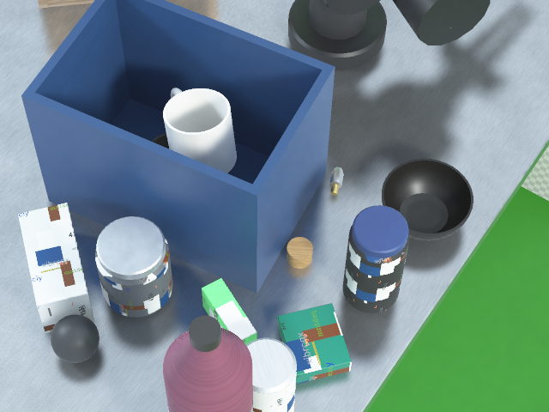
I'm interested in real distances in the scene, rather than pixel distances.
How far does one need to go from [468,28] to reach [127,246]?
0.531 meters

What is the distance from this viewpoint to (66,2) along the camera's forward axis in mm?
1754

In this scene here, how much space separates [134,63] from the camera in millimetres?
1594

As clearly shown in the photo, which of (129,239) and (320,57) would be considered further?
(320,57)

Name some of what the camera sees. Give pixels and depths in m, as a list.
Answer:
- box (55,264): 1.448 m
- ball (75,338): 1.416 m

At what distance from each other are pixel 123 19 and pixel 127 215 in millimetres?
244

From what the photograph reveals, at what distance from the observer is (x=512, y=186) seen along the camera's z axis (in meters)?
1.601

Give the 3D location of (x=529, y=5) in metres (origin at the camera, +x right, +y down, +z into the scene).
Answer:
(0.368, -0.289, 1.771)

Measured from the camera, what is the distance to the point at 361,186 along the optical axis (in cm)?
159.9

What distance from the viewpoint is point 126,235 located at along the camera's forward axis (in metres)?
1.431

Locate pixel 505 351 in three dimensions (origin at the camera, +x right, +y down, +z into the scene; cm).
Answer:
(44.1, 27.7, 234.4)

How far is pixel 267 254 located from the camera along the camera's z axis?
4.854 ft

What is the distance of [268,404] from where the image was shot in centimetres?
133.8

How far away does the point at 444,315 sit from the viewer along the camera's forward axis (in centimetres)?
238.5

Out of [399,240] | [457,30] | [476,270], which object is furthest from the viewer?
[476,270]

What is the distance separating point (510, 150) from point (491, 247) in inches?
33.84

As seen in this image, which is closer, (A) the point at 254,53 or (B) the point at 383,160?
(A) the point at 254,53

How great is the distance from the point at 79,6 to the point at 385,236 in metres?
0.637
